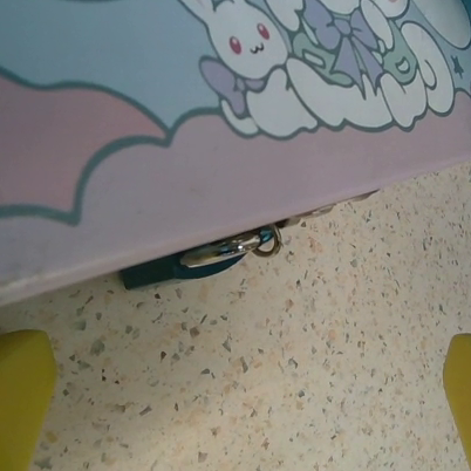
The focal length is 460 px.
side-to-side offset of the pastel cartoon tin at pixel (102, 84) from fingertips
=> Left 1.3cm.
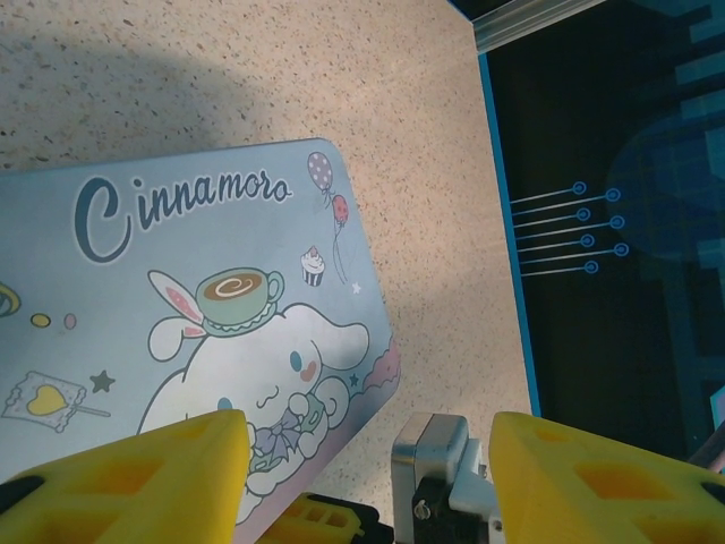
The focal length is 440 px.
side-to-side offset of the small silver metal block at pixel (436, 465) from fingertips
[1] right 2.3cm
[2] left 2.3cm
=> 1
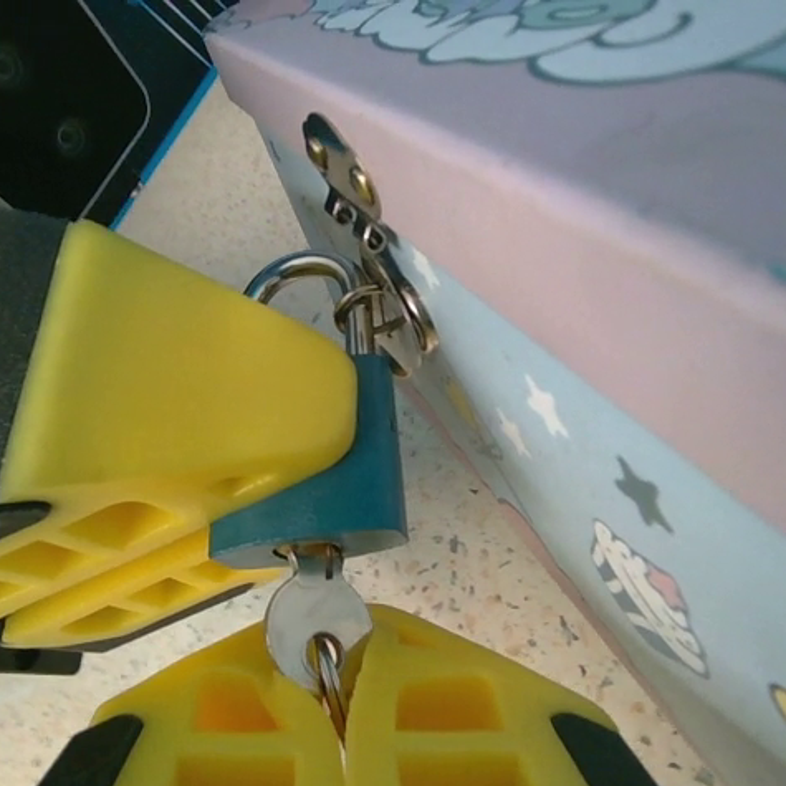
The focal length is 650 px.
side-to-side offset of the slim metal key at pixel (305, 616) from fingertips
=> Left 0.5cm.
